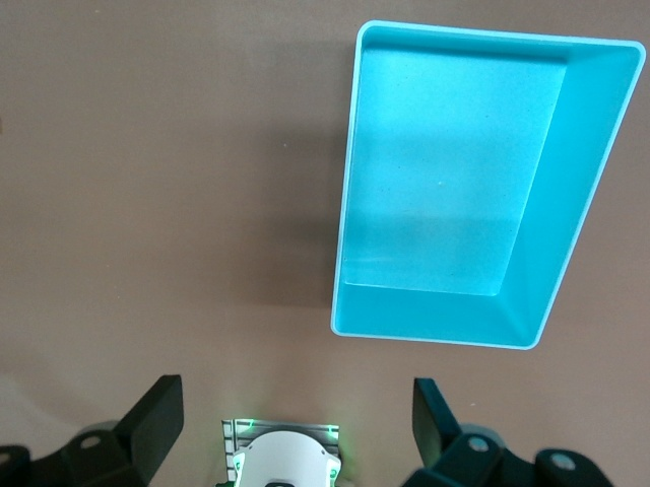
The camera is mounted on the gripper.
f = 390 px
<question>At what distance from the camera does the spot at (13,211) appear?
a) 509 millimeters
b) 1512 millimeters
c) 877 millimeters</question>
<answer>a</answer>
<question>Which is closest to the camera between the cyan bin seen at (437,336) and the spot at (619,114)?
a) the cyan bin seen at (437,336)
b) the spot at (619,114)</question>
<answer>b</answer>
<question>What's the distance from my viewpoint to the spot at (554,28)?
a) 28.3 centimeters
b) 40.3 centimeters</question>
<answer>b</answer>
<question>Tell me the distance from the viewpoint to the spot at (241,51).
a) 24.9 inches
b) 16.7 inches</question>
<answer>b</answer>
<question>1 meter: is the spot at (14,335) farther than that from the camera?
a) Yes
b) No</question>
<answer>b</answer>
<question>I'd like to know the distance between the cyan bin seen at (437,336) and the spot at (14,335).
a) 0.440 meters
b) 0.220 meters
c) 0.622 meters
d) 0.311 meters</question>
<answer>c</answer>
